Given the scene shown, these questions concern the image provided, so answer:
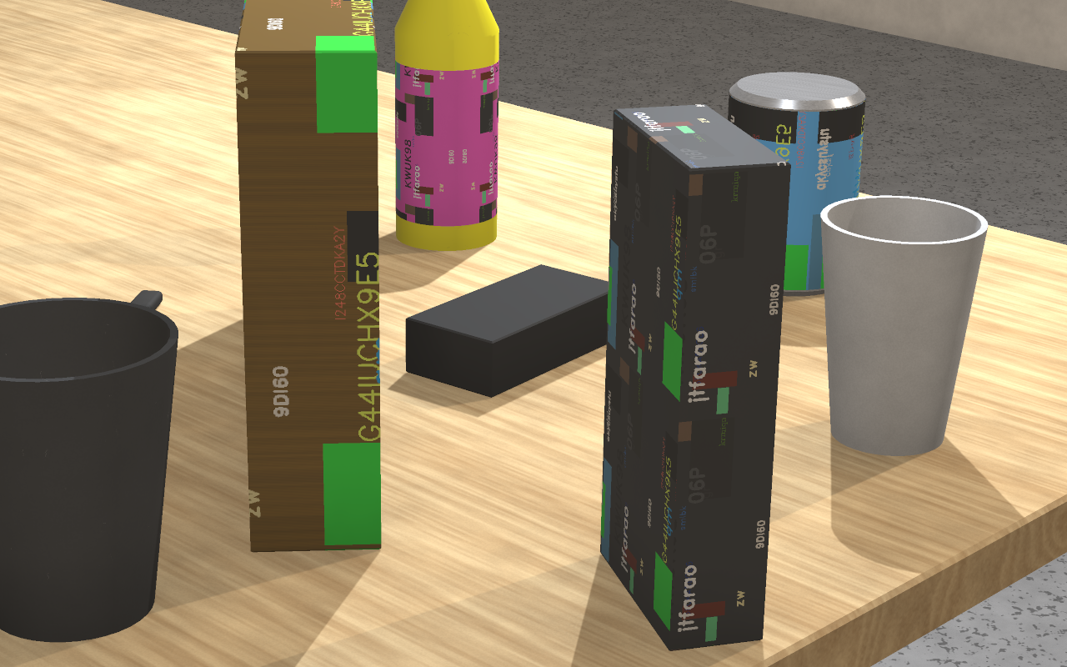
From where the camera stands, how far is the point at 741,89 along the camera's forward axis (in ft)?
3.816

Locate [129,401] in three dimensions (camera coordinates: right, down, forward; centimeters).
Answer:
(-14.4, 2.4, 76.6)

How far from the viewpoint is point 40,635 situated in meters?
0.795

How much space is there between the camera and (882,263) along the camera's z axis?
0.934 m

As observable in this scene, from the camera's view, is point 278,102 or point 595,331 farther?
point 595,331

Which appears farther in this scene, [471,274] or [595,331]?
[471,274]

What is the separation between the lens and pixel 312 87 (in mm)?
805

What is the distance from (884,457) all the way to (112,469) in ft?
1.210

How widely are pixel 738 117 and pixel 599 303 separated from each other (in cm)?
14.7

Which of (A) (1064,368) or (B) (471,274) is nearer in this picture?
(A) (1064,368)

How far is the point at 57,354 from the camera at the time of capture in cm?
83.1

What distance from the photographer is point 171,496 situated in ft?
3.016

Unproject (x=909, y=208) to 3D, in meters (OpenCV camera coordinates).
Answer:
(0.174, -0.058, 0.994)

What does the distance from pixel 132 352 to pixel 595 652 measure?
0.691 feet

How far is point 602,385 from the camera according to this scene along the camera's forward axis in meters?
1.049

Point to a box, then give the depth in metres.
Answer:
[692, 370], 0.759 metres

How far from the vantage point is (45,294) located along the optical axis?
1.162 m

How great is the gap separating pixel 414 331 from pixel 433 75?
0.215 m
